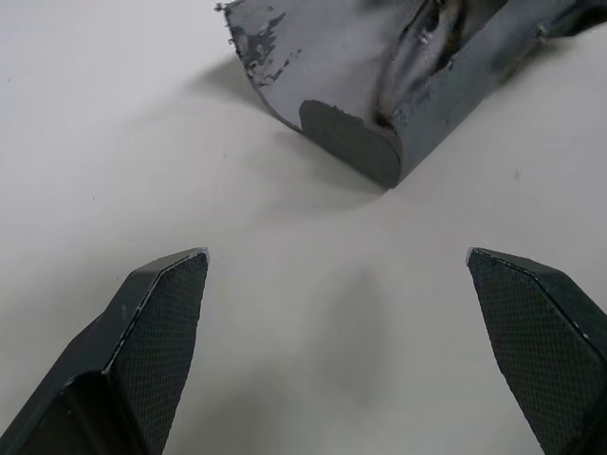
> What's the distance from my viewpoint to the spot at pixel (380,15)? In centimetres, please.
22.0 centimetres, roughly.
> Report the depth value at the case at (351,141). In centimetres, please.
Around 16.5 centimetres.
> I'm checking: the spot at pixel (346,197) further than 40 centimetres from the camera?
nope
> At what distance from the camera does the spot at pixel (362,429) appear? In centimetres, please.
Maybe 11.6 centimetres.
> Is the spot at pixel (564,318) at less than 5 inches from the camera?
yep
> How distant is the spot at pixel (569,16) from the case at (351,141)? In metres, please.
Around 0.141 metres.
